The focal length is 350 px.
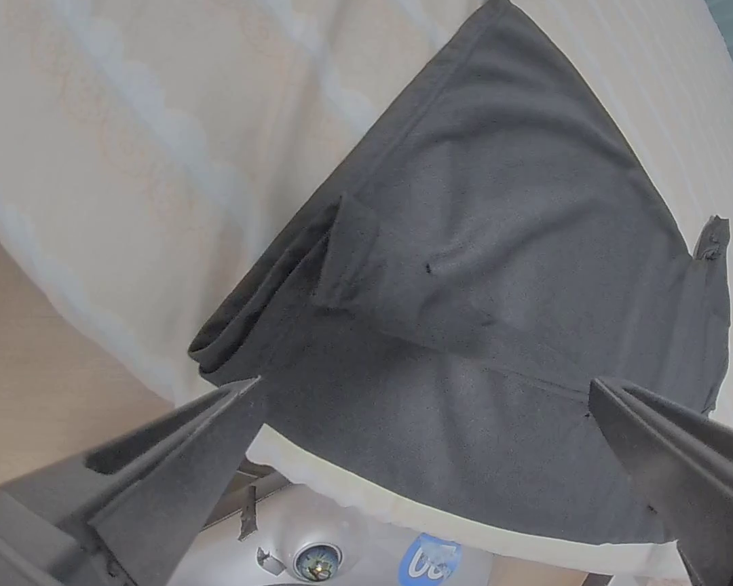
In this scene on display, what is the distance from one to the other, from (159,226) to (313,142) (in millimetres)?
72

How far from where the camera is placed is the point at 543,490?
211 mm

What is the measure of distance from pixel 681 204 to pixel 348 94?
407 millimetres

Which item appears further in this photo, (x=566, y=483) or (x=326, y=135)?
(x=566, y=483)

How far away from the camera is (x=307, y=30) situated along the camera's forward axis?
0.137 meters

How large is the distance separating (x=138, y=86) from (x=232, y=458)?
136 mm

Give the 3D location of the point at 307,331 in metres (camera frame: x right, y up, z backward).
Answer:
(-0.024, -0.016, -0.149)

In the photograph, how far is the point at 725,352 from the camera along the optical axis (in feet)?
1.217

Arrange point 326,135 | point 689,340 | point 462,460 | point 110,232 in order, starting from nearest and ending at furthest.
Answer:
point 110,232, point 326,135, point 462,460, point 689,340

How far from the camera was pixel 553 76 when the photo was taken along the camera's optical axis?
195 millimetres

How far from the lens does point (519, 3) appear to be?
0.190 m

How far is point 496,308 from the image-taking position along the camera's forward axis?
7.31 inches

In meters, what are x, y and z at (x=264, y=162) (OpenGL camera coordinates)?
(-0.043, 0.052, -0.138)

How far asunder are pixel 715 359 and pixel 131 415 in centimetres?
62.6

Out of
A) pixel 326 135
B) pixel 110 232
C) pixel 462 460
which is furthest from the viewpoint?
pixel 462 460

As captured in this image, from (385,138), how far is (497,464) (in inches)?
7.51

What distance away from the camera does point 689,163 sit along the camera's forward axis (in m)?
0.321

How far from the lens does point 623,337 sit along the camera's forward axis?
9.52 inches

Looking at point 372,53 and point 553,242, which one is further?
point 553,242

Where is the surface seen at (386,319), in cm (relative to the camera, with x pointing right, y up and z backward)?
(0.9, -1.2, -16.1)

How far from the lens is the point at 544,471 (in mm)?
209

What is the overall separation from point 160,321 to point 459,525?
0.658 ft

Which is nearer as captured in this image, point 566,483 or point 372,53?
point 372,53
